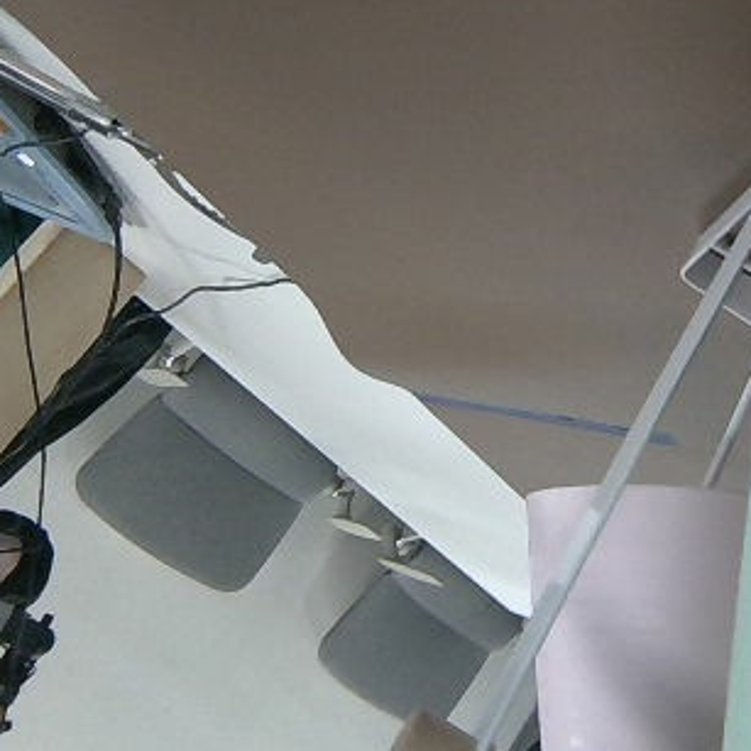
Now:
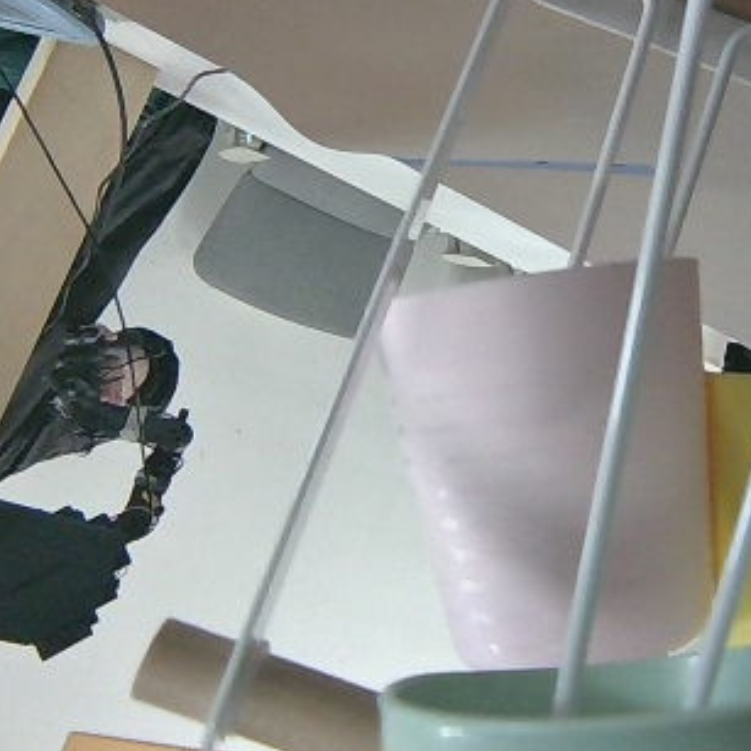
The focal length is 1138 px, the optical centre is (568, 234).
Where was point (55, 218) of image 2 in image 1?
[9, 395]
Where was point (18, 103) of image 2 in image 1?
[4, 280]
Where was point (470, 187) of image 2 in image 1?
[474, 433]
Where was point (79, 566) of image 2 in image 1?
out of view
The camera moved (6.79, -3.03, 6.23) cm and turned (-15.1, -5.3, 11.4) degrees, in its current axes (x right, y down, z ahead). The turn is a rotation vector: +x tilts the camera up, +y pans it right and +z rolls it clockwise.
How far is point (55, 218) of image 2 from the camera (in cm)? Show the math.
Same point in image 1: (9, 395)
Lens distortion: small
Corrected for the turn = (9, 395) rotated by (15.1, 5.3, -11.4) degrees = (152, 187)
Disparity in x = 152 - 55 = 97 px
Pixels from centre = 152 - 568 = -416 px
Depth = (focal length * move right - pixels from centre * move ahead) / disparity = (1138 * 6.79 - (-416) * 6.23) / 97 = (7727.02 - (-2591.68)) / 97 = 10318.7 / 97 = 106.4 cm
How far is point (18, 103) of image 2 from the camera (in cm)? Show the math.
Same point in image 1: (4, 280)
Lens distortion: small
Corrected for the turn = (4, 280) rotated by (15.1, 5.3, -11.4) degrees = (114, 81)
Disparity in x = 114 - 18 = 96 px
Pixels from centre = 114 - 568 = -454 px
Depth = (focal length * move right - pixels from centre * move ahead) / disparity = (1138 * 6.79 - (-454) * 6.23) / 96 = (7727.02 - (-2828.42)) / 96 = 10555.44 / 96 = 110.0 cm
